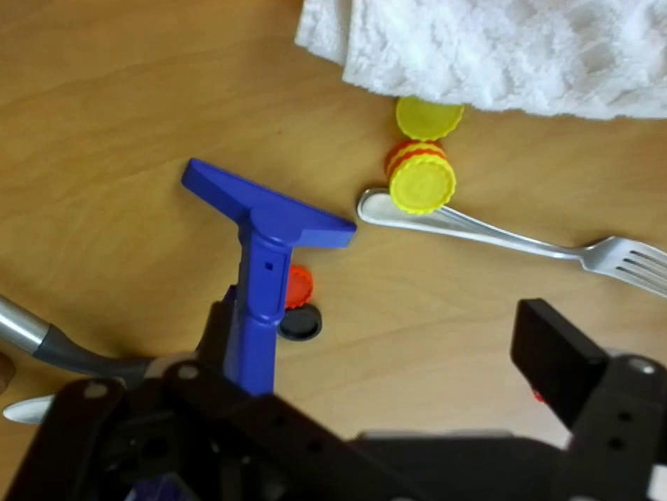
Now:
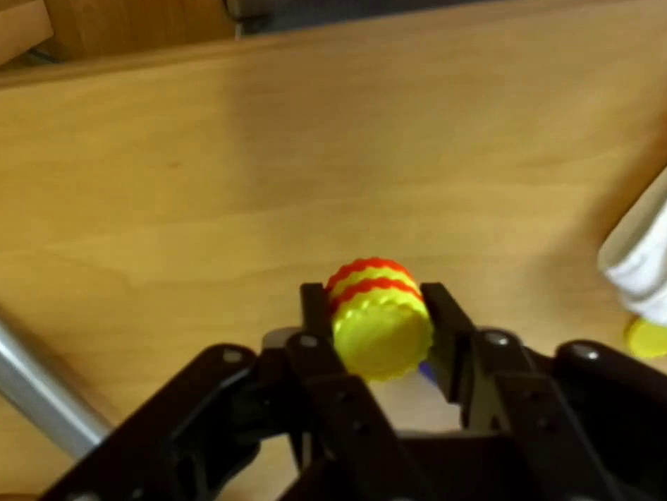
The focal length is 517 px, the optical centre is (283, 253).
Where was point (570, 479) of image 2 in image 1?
on the gripper
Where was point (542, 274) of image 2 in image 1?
[265, 65]
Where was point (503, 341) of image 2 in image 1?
on the gripper
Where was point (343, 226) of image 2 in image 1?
[40, 47]
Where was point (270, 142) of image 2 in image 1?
out of view
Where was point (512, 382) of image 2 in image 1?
on the gripper
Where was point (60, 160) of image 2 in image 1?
out of view
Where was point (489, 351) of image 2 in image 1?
on the gripper
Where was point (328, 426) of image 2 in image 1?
on the gripper
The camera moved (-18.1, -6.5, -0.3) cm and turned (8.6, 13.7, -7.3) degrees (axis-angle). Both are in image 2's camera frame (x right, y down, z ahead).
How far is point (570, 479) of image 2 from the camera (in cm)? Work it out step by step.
Same point in image 1: it moves with the camera, so can't triangulate
Depth ≈ 7.5 cm
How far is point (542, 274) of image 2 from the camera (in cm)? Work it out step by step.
Same point in image 1: (265, 65)
Lens distortion: small
With the camera's turn undone = (265, 65) rotated by (-8.6, -13.7, 7.3) degrees = (161, 136)
Disparity in x = 161 − 542 = -381 px
Pixels from centre = 161 − 283 = -122 px
Depth = (focal length × move right − pixels from centre × move ahead) / disparity = (517 × (-18.1) − (-122) × (-0.3)) / (-381) = (-9357.7 − 36.6) / (-381) = -9394.3 / (-381) = 24.7 cm
